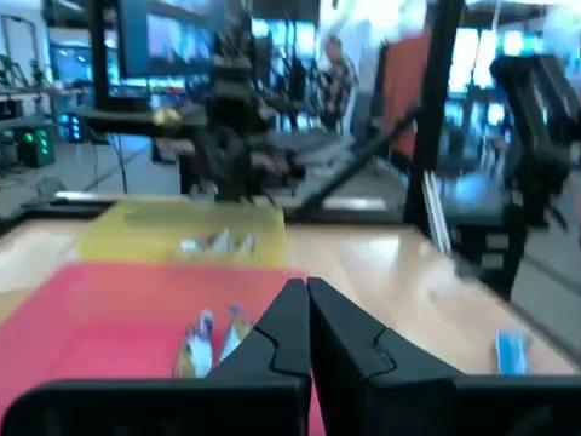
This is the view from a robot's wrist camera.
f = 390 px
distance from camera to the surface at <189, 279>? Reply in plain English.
The camera is separated from the surface at <189, 279> by 39.8 cm.
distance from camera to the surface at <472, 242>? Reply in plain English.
The camera is separated from the surface at <472, 242> by 78.9 cm.
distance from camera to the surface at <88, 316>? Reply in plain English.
The camera is separated from the surface at <88, 316> by 39.2 cm.
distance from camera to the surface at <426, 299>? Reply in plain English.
The camera is separated from the surface at <426, 299> by 51.0 cm.
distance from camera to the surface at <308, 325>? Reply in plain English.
The camera is separated from the surface at <308, 325> by 7.8 cm.
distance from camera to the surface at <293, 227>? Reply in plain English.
The camera is separated from the surface at <293, 227> by 73.1 cm.
